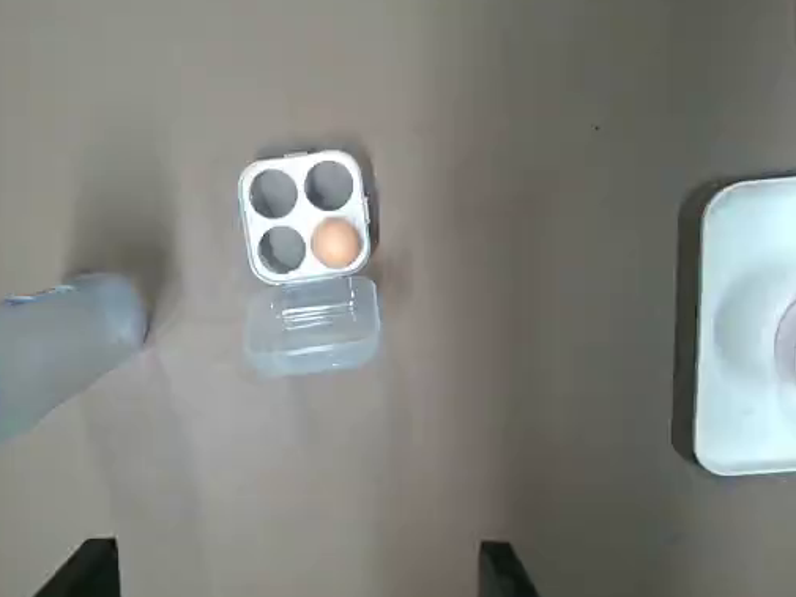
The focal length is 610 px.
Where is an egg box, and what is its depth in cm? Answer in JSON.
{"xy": [312, 323], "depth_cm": 53.3}
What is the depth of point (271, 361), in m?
0.443
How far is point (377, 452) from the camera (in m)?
0.587
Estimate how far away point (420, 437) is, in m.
0.581
